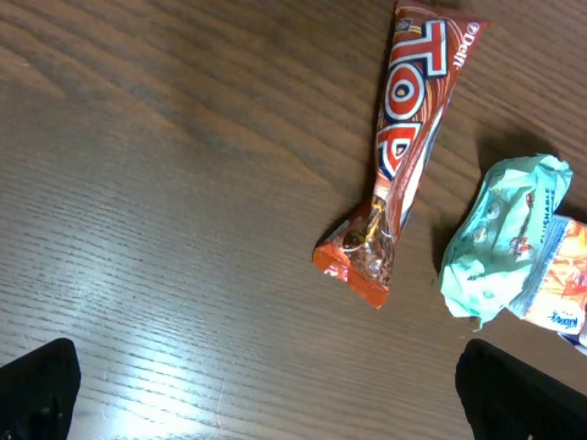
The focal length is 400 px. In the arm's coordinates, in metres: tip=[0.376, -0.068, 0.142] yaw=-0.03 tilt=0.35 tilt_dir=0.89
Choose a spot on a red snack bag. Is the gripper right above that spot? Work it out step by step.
Red snack bag: at (437, 34)
Where the gripper would land: (213, 234)
Offset right in the image ≈ 0.117 m
Offset up in the image ≈ 0.111 m
Image right, in the arm's axes = (cos(yaw), sin(yaw)) = (cos(-0.03), sin(-0.03)) = (1.000, -0.030)
Image up, in the arm's axes = (-sin(yaw), cos(yaw)) = (0.030, 1.000)
Move = offset right × image right + offset up × image up = 0.117 × (1.000, -0.030) + 0.111 × (0.030, 1.000) = (0.120, 0.107) m
Goal = tip + move = (0.376, -0.068) + (0.120, 0.107) = (0.496, 0.039) m
Distance to move = √(0.120² + 0.107²) = 0.161 m
Lined up (within 0.02 m)? 0.161 ≥ 0.02, so no
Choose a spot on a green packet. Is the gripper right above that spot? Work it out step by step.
Green packet: at (493, 248)
Where the gripper would land: (213, 234)
Offset right in the image ≈ 0.166 m
Offset up in the image ≈ -0.008 m
Image right, in the arm's axes = (cos(yaw), sin(yaw)) = (cos(-0.03), sin(-0.03)) = (1.000, -0.030)
Image up, in the arm's axes = (-sin(yaw), cos(yaw)) = (0.030, 1.000)
Move = offset right × image right + offset up × image up = 0.166 × (1.000, -0.030) + (-0.008) × (0.030, 1.000) = (0.166, -0.013) m
Goal = tip + move = (0.376, -0.068) + (0.166, -0.013) = (0.542, -0.081) m
Distance to move = √(0.166² + (-0.013)²) = 0.167 m
Lined up (within 0.02 m)? 0.167 ≥ 0.02, so no
